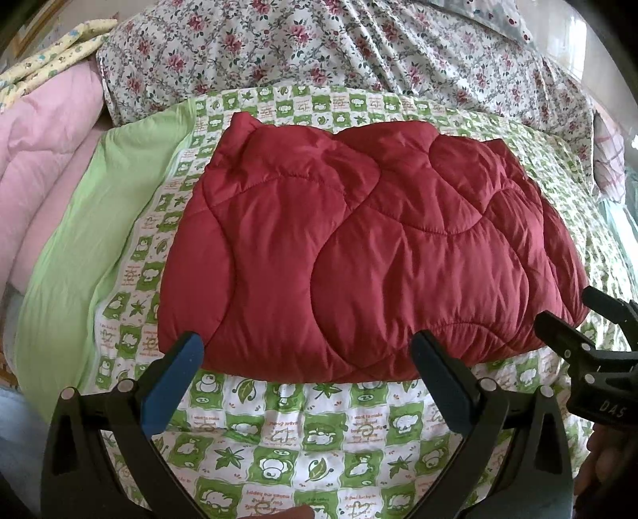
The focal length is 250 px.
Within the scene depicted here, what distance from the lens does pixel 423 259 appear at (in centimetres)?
17.1

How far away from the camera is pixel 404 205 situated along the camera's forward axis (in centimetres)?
19.5

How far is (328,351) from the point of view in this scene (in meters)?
0.164

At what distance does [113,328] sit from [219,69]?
550mm

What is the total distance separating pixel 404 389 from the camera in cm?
20.6

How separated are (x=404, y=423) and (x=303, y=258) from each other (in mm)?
190

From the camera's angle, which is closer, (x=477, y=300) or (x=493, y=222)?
(x=477, y=300)

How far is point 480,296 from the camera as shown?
157 mm

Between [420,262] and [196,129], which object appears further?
[196,129]

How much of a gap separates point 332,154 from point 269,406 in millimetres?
270

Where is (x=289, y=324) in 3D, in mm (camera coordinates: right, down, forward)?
(-12, 44, 166)

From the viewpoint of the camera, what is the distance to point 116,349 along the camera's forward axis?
0.746 ft

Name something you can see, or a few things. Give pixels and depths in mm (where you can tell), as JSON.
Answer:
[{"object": "green-and-white printed quilt", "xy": [302, 435], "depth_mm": 190}, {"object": "red jacket", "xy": [359, 255], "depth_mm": 178}, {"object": "pink quilt", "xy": [43, 144]}]

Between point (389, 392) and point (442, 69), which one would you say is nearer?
point (389, 392)

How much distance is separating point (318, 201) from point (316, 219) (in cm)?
2.1

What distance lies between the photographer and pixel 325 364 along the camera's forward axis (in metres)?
0.167

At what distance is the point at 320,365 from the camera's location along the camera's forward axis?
0.550ft

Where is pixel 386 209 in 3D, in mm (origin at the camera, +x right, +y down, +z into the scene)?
(67, -44, 196)
